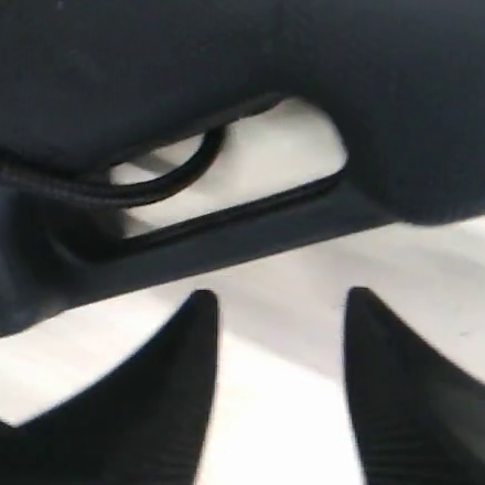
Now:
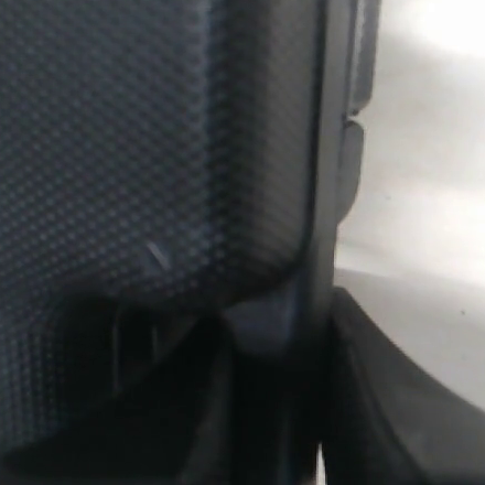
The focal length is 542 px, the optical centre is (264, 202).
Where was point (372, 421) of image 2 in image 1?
on the gripper
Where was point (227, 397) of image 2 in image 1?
on the gripper
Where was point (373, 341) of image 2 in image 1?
on the gripper
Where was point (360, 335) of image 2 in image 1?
on the gripper
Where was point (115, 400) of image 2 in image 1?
on the gripper
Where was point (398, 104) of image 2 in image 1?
out of view
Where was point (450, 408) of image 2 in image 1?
on the gripper
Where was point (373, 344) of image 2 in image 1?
on the gripper
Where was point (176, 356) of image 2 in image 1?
on the gripper
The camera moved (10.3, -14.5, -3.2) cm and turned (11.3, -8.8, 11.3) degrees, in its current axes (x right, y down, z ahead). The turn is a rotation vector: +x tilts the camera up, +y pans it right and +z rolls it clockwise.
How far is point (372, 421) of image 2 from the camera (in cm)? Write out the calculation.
In image 1: it moves with the camera, so can't triangulate
Estimated depth ≈ 6.6 cm
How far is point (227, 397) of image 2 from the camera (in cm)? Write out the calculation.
In image 1: it moves with the camera, so can't triangulate
Estimated depth ≈ 7.9 cm
